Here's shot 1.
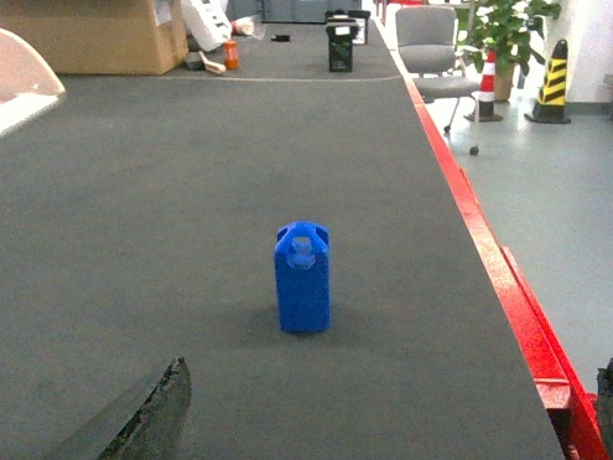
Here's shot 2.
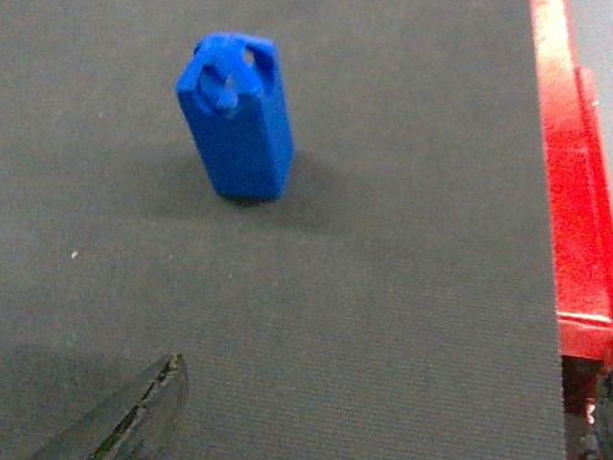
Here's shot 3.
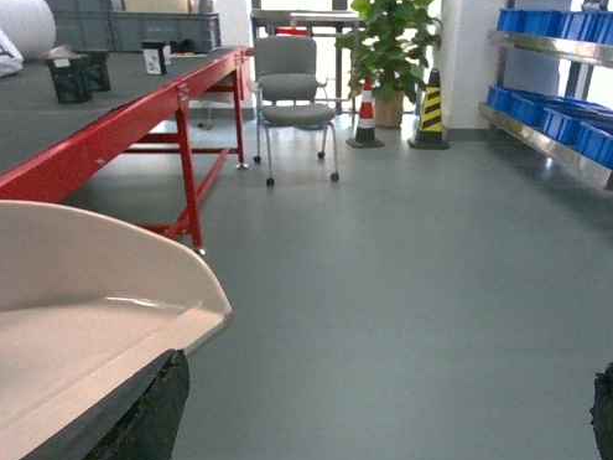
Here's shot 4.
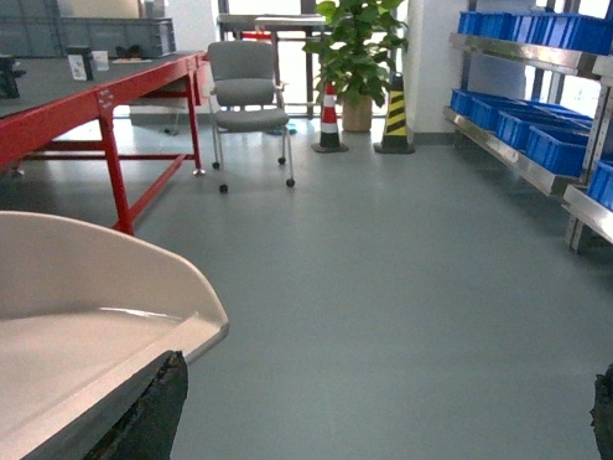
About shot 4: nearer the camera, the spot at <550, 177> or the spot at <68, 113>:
spot at <68, 113>
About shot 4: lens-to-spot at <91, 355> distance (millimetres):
254
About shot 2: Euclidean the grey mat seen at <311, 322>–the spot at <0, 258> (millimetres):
195
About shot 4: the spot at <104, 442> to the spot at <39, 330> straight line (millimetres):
233
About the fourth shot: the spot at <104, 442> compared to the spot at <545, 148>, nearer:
spot at <104, 442>
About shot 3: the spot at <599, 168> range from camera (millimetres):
2504
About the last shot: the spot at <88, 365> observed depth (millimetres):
248
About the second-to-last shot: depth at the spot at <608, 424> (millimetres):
87
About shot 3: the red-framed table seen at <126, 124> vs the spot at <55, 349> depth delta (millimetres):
1298
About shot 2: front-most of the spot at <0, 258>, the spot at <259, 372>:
spot at <259, 372>
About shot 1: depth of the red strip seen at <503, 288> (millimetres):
505
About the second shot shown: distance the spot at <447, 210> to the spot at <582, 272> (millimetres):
82
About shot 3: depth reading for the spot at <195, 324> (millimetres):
249
